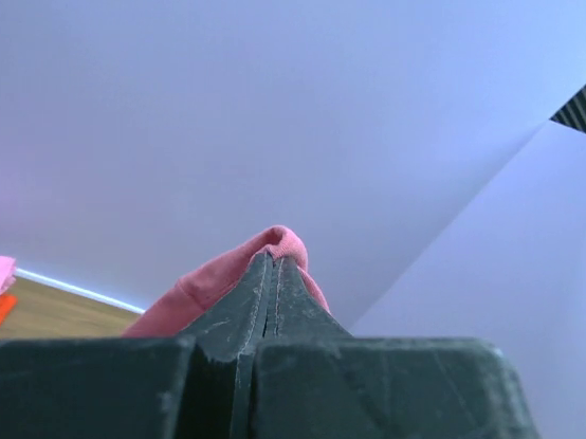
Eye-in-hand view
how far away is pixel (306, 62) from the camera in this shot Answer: Estimated at 29 inches.
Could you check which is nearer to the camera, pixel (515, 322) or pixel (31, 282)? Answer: It's pixel (31, 282).
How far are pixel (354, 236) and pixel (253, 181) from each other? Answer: Around 12 inches, point to point.
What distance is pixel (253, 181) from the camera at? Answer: It's roughly 33 inches from the lens.
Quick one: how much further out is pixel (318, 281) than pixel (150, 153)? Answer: About 13 inches.
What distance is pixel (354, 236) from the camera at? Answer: I'd say 40 inches.
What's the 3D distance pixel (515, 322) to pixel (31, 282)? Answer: approx 39 inches
